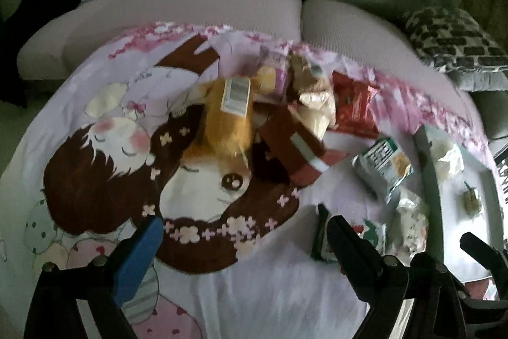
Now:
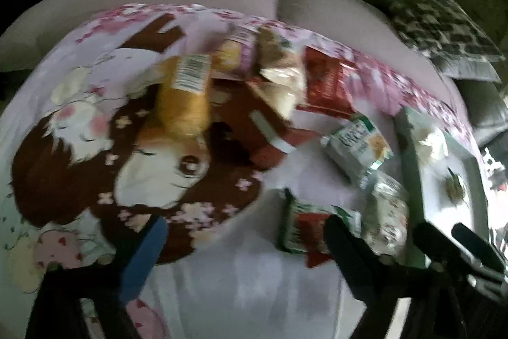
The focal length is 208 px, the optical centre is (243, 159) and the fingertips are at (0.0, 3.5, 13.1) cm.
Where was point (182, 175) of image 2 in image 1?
[225, 190]
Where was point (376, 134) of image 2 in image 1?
[398, 153]
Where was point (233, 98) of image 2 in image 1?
[273, 121]
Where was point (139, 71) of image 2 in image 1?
[178, 90]
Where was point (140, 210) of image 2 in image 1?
[185, 223]
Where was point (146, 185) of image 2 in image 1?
[190, 199]
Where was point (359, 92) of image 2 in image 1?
[383, 113]
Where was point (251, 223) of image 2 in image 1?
[290, 236]
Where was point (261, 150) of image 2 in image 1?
[300, 170]
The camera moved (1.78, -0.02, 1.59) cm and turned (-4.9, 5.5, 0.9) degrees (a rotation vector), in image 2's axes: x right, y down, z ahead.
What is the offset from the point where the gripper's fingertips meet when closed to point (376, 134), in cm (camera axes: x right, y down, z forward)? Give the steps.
In image 1: (398, 153)
Lens distortion: too large to triangulate
Depth by eye ~ 18.8 cm
Right of the camera ~ 14.1 cm
Down from the camera ~ -2.7 cm
From the fingertips = (right, down, depth) - fingertips = (14.1, -2.7, 18.8) - (0.0, 3.5, 13.1) = (14.1, -6.2, 5.7) cm
If I closed now, would that point be between the fingertips? no
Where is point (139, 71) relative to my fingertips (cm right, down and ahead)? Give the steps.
In image 1: (178, 90)
Lens distortion: too large to triangulate
Depth by eye ~ 20.2 cm
Right of the camera ~ -12.1 cm
Down from the camera ~ -10.2 cm
From the fingertips = (right, down, depth) - fingertips = (-12.1, -10.2, 20.2) - (0.0, 3.5, 13.1) = (-12.1, -13.7, 7.1) cm
If I closed now, would that point be between the fingertips? no
